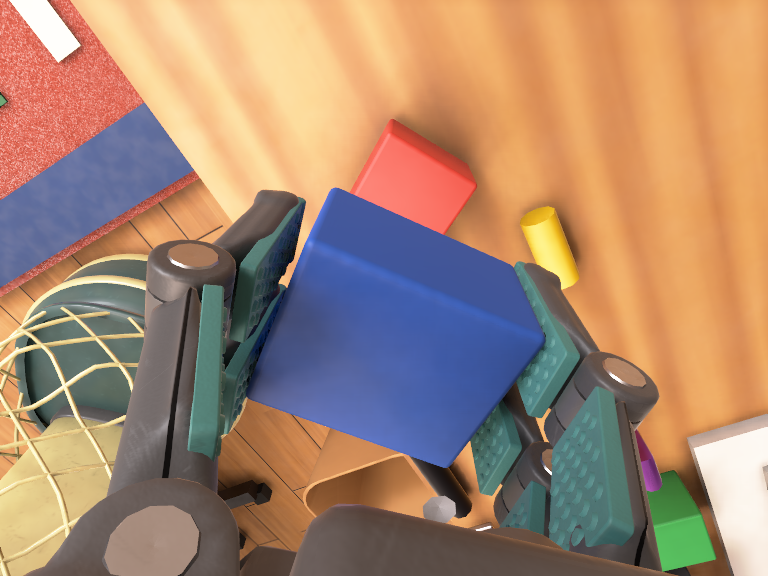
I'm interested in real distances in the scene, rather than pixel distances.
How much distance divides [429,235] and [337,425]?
0.06m

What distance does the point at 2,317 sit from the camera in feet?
4.24

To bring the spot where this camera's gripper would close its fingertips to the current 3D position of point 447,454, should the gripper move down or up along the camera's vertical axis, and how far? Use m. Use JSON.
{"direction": "down", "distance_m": 0.034}

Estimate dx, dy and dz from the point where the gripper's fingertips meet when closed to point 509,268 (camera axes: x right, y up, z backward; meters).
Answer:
(0.036, 0.017, 0.000)

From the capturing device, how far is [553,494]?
8.9 cm

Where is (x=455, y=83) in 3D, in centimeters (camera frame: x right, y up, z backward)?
(3.6, 10.4, -23.5)

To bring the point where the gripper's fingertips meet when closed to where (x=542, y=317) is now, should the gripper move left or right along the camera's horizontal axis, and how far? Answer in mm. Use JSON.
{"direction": "right", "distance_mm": 38}

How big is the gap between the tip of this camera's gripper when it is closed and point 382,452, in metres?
1.00

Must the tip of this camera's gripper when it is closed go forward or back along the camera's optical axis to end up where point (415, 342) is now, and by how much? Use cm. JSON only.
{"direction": "back", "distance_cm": 2.7}

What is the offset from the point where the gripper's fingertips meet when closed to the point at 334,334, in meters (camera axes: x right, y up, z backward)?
(-0.013, 0.000, 0.028)

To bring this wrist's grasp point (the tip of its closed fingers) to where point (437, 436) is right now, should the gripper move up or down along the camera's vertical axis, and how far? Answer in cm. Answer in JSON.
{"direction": "down", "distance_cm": 2.8}

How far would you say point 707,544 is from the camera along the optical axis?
1.130 feet

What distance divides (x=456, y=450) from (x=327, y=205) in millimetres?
73

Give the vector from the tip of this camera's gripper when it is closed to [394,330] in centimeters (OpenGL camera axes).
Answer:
(0.1, 0.1, 2.9)

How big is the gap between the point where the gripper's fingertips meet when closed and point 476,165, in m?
0.15

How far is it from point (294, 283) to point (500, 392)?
0.06m

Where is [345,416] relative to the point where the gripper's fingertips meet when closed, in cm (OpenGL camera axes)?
(-1.1, -2.2, 1.5)

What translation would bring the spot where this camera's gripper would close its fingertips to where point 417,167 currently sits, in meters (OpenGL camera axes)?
(0.014, 0.068, -0.081)

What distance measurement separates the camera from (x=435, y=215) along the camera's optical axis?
0.23 meters

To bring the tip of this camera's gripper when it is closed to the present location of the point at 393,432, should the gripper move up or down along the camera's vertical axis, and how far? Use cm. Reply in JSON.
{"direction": "down", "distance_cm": 2.7}
